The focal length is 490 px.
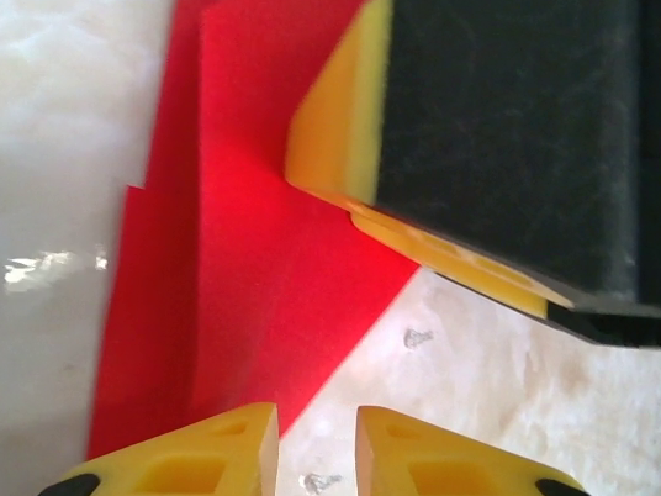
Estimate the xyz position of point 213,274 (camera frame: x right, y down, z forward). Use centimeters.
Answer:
(-2.7, 0.6, 11.0)

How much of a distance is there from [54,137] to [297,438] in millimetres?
90

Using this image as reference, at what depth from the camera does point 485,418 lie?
180 mm

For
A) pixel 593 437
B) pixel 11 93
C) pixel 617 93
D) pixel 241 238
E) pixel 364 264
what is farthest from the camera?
pixel 593 437

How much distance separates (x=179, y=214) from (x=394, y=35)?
0.063 metres

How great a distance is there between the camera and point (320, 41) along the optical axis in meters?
0.136

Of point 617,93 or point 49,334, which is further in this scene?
point 49,334

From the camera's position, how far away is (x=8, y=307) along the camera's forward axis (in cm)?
8.4

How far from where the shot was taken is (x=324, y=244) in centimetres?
13.2

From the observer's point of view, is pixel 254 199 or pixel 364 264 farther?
pixel 364 264

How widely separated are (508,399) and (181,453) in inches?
6.11

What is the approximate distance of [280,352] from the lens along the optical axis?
0.121m

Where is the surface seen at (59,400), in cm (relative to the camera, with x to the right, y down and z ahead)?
(-5.1, 2.9, 8.9)

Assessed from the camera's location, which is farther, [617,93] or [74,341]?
[74,341]

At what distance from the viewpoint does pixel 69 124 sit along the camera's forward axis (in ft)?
0.305

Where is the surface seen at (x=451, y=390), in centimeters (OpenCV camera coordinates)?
(4.2, 4.9, 16.8)

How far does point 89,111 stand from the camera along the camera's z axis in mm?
95

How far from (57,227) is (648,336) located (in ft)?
0.384

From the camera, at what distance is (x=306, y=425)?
126 mm

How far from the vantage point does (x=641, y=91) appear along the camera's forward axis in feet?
0.185

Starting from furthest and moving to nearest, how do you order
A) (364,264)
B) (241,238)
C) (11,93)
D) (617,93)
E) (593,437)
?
(593,437), (364,264), (241,238), (11,93), (617,93)

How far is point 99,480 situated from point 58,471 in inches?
1.42

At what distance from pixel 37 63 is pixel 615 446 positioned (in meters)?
0.303
